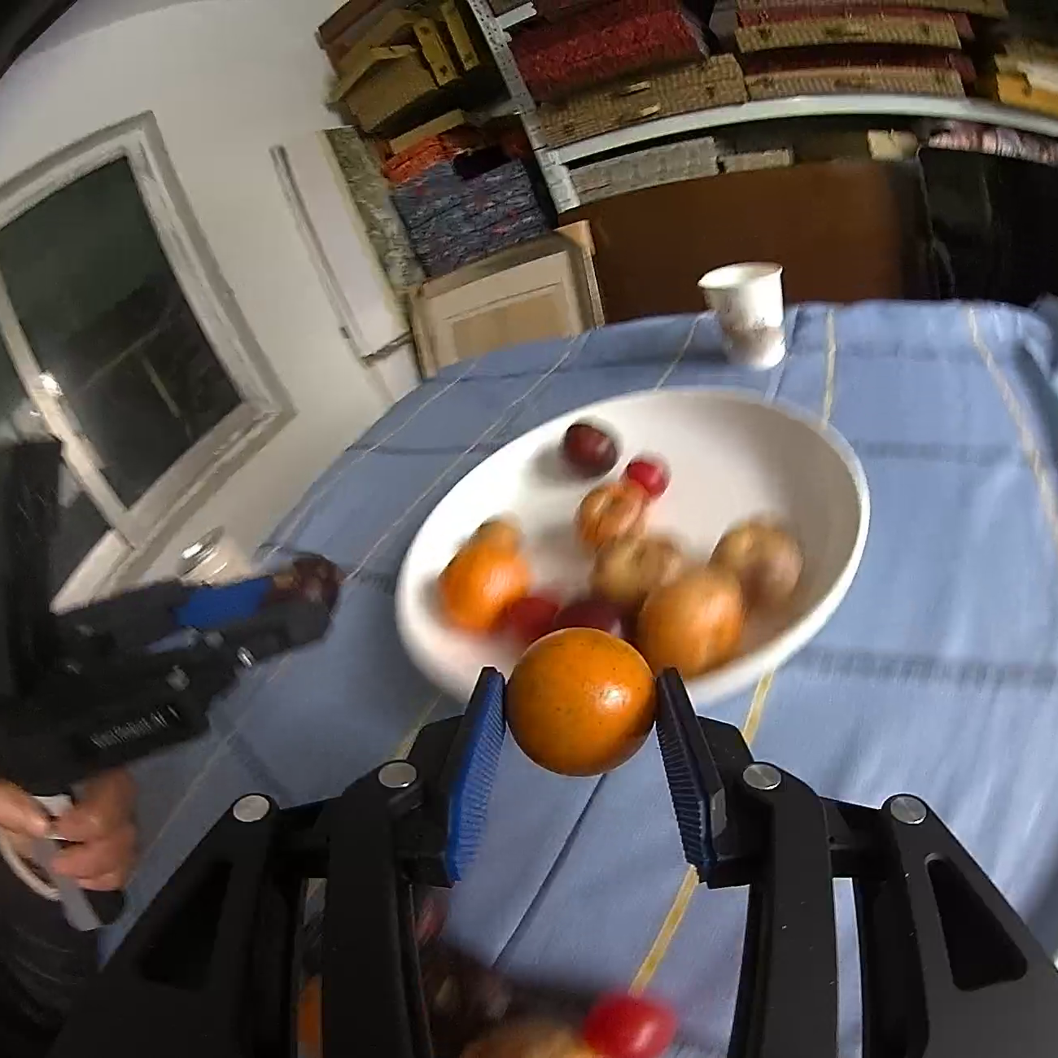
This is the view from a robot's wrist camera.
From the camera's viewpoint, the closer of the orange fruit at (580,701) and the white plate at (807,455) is the orange fruit.
